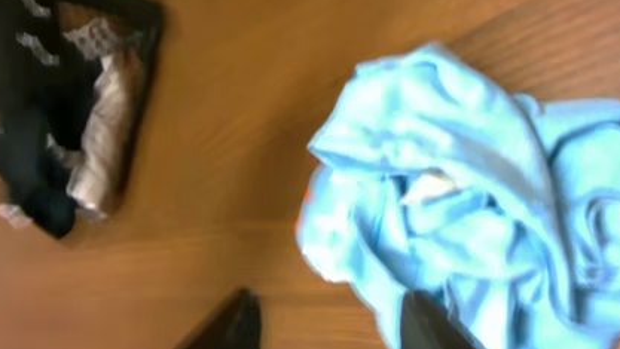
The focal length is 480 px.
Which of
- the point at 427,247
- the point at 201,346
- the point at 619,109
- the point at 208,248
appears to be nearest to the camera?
the point at 201,346

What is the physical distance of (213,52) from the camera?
62.3 centimetres

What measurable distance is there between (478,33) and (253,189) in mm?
269

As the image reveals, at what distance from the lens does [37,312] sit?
839 millimetres

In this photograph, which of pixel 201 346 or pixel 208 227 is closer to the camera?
pixel 201 346

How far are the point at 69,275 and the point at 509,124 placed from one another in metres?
0.739

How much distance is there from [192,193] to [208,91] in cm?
13.1

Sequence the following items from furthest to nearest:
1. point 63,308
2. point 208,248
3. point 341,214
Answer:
1. point 63,308
2. point 208,248
3. point 341,214

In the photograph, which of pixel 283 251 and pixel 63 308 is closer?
pixel 283 251

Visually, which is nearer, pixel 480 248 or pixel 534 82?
pixel 480 248

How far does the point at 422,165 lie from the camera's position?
290 millimetres

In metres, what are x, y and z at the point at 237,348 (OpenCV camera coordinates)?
(-0.011, 0.027, 0.079)

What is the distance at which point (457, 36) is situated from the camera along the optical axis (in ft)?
1.204

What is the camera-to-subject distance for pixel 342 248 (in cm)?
33.6

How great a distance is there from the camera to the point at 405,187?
0.316m

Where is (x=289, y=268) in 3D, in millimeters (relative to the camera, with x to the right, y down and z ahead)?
(-18, 84, 446)

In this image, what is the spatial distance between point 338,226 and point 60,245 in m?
0.669

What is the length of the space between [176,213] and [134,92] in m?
0.228

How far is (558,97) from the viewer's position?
304 millimetres

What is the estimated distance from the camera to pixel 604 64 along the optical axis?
28.8cm

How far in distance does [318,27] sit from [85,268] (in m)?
0.523

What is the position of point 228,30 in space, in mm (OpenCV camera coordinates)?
(-104, -186, 612)

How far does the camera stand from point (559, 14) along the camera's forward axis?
1.027ft
